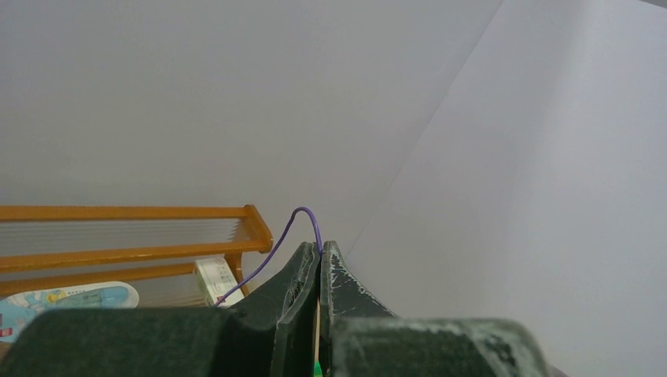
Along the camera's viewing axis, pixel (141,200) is 56.6 cm out.
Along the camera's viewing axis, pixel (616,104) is 63.4 cm out.
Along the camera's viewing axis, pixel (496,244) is 78.0 cm out.
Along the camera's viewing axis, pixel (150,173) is 54.4 cm out.
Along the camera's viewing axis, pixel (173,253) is 46.6 cm out.
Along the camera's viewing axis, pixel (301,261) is 11.3 cm out.
